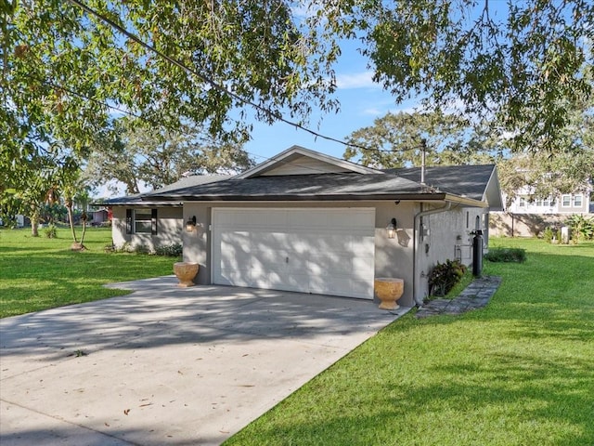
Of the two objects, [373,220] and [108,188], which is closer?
[373,220]

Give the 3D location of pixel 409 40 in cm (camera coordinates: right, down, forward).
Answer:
(175, -283, 647)

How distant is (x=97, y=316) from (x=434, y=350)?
556 cm

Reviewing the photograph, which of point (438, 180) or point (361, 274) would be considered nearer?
point (361, 274)

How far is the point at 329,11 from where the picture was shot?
21.2 feet

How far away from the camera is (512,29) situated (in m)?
6.18

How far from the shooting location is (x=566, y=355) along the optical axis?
536cm

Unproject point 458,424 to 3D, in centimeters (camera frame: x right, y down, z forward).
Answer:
(138, 172, 356)

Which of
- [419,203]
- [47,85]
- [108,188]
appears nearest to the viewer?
[47,85]

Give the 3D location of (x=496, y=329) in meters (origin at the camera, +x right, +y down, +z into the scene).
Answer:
(3.15, 1.68, 6.60)

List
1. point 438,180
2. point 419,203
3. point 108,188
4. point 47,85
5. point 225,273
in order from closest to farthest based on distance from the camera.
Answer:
point 47,85 → point 419,203 → point 225,273 → point 438,180 → point 108,188

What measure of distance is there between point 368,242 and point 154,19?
5553 millimetres

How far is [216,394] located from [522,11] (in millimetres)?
6571

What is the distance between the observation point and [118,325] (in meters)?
6.64

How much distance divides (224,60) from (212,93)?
2.03 feet

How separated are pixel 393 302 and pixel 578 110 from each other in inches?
867

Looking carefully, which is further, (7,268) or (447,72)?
(7,268)

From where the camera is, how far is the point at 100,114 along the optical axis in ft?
23.1

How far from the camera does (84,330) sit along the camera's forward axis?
636cm

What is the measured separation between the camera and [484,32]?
21.4 feet

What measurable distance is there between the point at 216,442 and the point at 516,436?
2.41m

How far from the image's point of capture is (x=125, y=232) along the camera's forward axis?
19797mm

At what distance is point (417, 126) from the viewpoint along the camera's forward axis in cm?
3638
